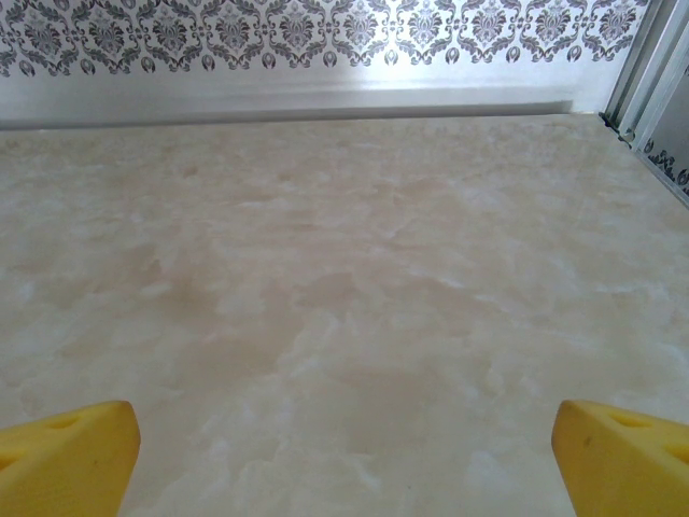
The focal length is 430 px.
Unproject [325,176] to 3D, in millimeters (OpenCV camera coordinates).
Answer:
(-15, -70, 340)

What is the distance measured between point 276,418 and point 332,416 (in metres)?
0.026

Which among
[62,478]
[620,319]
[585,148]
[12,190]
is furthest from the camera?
[585,148]

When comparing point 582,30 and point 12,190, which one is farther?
point 582,30

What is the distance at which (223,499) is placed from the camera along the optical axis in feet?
0.559

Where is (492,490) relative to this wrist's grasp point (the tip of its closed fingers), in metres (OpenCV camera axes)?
(0.060, 0.057, 0.077)

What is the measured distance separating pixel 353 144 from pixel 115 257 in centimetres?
21.4

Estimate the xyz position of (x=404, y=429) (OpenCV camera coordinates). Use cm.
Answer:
(2.7, 7.5, 19.0)

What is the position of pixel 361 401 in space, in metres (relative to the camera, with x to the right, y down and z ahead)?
(0.008, 0.065, 0.200)

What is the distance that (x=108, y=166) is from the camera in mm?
358

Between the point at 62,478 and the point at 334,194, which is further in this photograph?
the point at 334,194

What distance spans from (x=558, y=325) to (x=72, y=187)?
364 millimetres

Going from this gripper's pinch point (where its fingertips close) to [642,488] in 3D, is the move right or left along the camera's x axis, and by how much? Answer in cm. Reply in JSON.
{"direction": "right", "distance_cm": 4.8}

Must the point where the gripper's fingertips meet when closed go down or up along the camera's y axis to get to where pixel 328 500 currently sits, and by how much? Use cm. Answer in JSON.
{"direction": "down", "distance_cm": 6.0}

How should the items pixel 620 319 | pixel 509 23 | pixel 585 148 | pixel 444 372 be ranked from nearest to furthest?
pixel 444 372 < pixel 620 319 < pixel 585 148 < pixel 509 23

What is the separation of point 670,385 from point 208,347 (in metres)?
0.231

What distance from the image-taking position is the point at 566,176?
336 mm

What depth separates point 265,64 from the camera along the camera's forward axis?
41.5cm

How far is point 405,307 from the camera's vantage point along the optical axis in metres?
0.241

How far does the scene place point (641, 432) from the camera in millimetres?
74

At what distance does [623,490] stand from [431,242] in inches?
8.48

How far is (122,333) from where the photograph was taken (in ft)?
0.759

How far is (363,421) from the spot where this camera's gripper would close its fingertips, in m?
0.107

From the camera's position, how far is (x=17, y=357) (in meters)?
0.221

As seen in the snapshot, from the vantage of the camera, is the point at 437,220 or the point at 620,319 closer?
the point at 620,319

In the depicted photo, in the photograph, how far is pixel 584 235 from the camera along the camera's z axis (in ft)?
0.931

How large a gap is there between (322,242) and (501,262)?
0.378ft
